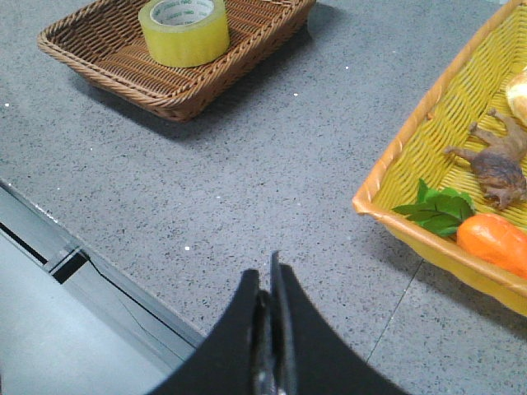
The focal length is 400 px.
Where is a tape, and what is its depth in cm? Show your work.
Pixel: (185, 32)
Endpoints: (143, 33), (228, 33)
Span in the image = 228 - 143 = 85 px
Physical span ≈ 10.6 cm
Depth = focal length · physical span / span in the image = 400 · 10.6 / 85 = 49.9 cm
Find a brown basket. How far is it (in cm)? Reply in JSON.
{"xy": [100, 41], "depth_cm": 55.1}
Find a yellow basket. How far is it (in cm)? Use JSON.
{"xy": [469, 88], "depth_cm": 42.7}
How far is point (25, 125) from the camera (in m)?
0.494
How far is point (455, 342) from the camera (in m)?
0.304
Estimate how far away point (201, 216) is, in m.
0.392
